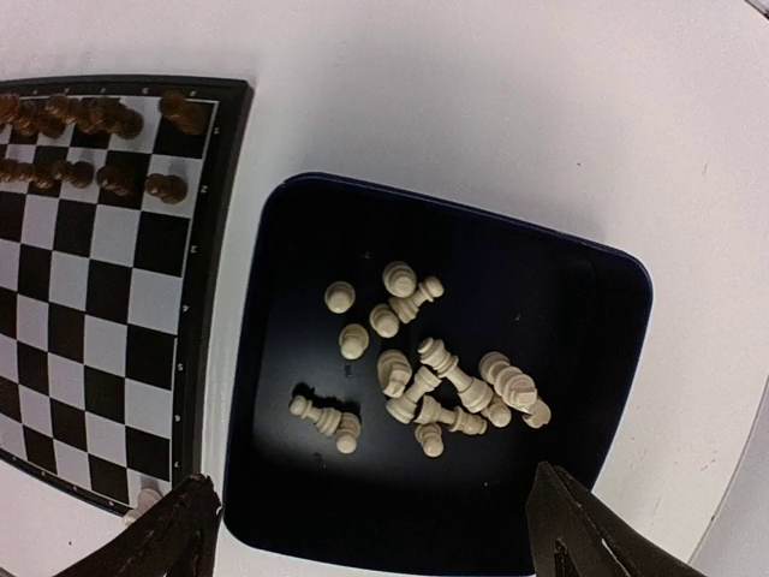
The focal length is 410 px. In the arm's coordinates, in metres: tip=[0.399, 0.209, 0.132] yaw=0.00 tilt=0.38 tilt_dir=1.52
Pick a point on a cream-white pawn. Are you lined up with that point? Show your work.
Cream-white pawn: pixel (476, 393)
Spot straight below the gripper: (368, 365)
Offset right in the picture ≈ 0.058 m
Offset up in the picture ≈ -0.014 m
Picture right, in the arm's axes = (cos(yaw), sin(yaw)) = (cos(0.00), sin(0.00)) = (1.000, 0.000)
Picture up, in the arm's axes = (-sin(yaw), cos(yaw)) = (0.000, 1.000)
Move = offset right × picture right + offset up × picture up = 0.058 × (1.000, 0.000) + (-0.014) × (0.000, 1.000) = (0.058, -0.014) m
Goal = tip + move = (0.399, 0.209) + (0.058, -0.014) = (0.457, 0.195) m
Distance to move = √(0.058² + (-0.014)²) = 0.060 m
Lined up (within 0.02 m)? 0.060 ≥ 0.02, so no
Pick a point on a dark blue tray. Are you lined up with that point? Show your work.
Dark blue tray: pixel (546, 297)
Spot straight below the gripper: (368, 365)
Offset right in the picture ≈ 0.103 m
Offset up in the picture ≈ 0.035 m
Picture right, in the arm's axes = (cos(yaw), sin(yaw)) = (cos(0.00), sin(0.00)) = (1.000, 0.000)
Picture up, in the arm's axes = (-sin(yaw), cos(yaw)) = (0.000, 1.000)
Move = offset right × picture right + offset up × picture up = 0.103 × (1.000, 0.000) + 0.035 × (0.000, 1.000) = (0.103, 0.035) m
Goal = tip + move = (0.399, 0.209) + (0.103, 0.035) = (0.502, 0.244) m
Distance to move = √(0.103² + 0.035²) = 0.109 m
Lined up (within 0.02 m)? 0.109 ≥ 0.02, so no
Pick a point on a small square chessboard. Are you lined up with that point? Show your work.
Small square chessboard: pixel (108, 265)
Spot straight below the gripper: (368, 365)
Offset right in the picture ≈ -0.146 m
Offset up in the picture ≈ 0.059 m
Picture right, in the arm's axes = (cos(yaw), sin(yaw)) = (cos(0.00), sin(0.00)) = (1.000, 0.000)
Picture up, in the arm's axes = (-sin(yaw), cos(yaw)) = (0.000, 1.000)
Move = offset right × picture right + offset up × picture up = -0.146 × (1.000, 0.000) + 0.059 × (0.000, 1.000) = (-0.146, 0.059) m
Goal = tip + move = (0.399, 0.209) + (-0.146, 0.059) = (0.253, 0.268) m
Distance to move = √((-0.146)² + 0.059²) = 0.157 m
Lined up (within 0.02 m)? 0.157 ≥ 0.02, so no
